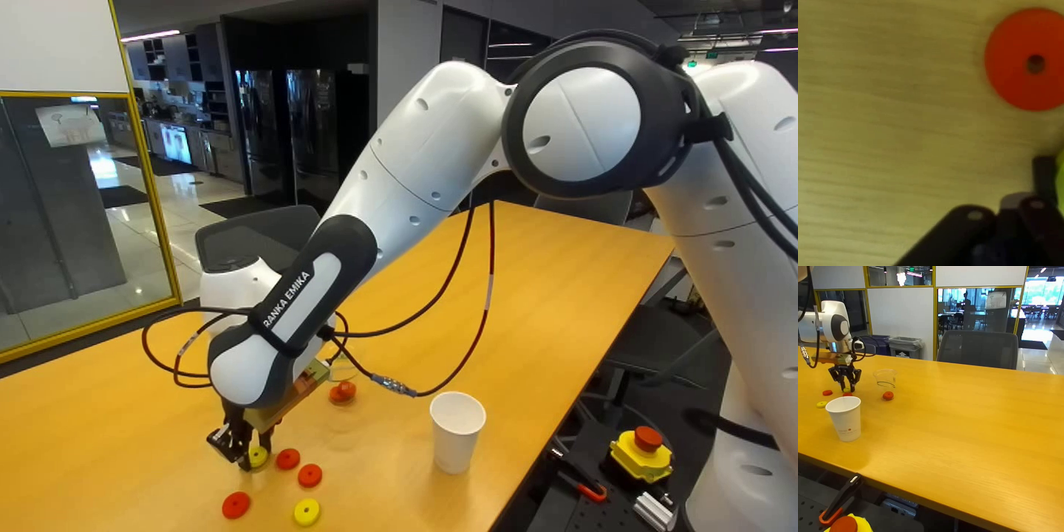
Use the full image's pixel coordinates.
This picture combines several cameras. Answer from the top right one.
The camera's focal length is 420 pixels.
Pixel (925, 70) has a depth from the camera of 0.16 metres.
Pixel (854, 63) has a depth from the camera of 0.16 metres.
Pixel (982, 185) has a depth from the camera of 0.17 metres.
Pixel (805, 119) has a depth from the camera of 0.17 metres.
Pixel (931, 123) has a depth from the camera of 0.17 metres.
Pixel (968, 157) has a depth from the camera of 0.17 metres.
